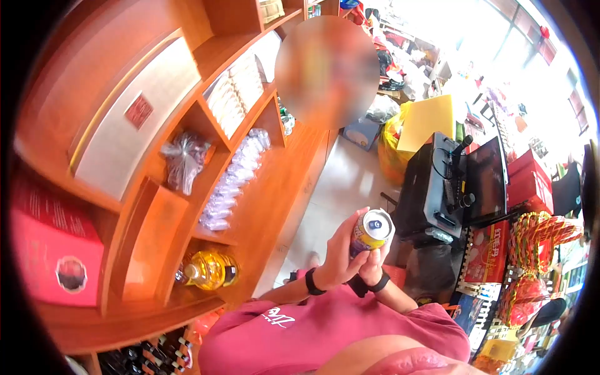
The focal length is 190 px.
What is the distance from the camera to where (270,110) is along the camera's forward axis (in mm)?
958

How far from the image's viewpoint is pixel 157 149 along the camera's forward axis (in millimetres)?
297

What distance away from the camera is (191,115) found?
517 mm

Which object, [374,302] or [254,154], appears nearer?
[374,302]

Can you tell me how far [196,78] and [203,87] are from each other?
3.3cm

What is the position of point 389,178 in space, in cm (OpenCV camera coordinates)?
(78.9, -9.0, 166.8)

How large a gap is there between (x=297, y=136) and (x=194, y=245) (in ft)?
2.721

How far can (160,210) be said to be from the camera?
0.403 m

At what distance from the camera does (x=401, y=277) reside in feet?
3.653

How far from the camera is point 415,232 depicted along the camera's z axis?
83.0 centimetres

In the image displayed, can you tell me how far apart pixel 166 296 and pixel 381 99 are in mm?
1856

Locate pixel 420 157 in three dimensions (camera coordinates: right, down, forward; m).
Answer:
(0.713, -0.191, 1.012)

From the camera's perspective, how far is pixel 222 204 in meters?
0.841

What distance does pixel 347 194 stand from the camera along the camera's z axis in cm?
174.5

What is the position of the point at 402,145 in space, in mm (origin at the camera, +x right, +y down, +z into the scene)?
(805, -356, 1410)

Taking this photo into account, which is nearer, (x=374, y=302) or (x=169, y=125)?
(x=169, y=125)

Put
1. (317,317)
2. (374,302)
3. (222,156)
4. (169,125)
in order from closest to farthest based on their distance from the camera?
(169,125) → (317,317) → (374,302) → (222,156)

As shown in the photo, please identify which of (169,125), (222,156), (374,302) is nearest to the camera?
(169,125)

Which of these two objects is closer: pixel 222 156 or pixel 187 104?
pixel 187 104

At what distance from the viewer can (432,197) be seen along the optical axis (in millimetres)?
769

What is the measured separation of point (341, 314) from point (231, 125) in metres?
0.628

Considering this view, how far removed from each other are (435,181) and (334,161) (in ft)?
3.712

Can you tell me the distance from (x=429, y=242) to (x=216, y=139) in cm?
112.4
